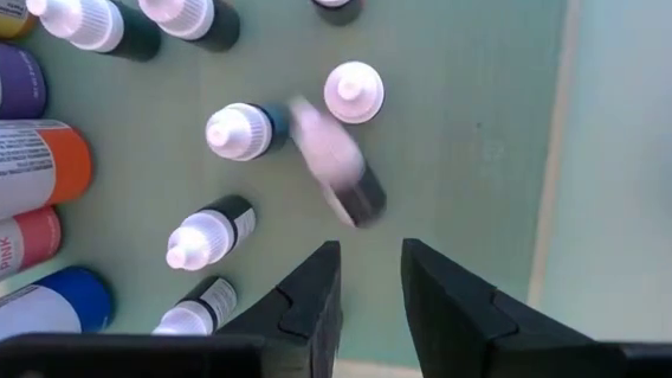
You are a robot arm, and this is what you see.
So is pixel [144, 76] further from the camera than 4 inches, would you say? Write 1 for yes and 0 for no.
1
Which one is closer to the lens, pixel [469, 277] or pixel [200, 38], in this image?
That would be pixel [469, 277].
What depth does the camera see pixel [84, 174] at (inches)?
6.1 inches from the camera.
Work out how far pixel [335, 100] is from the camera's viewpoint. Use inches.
4.3 inches from the camera.
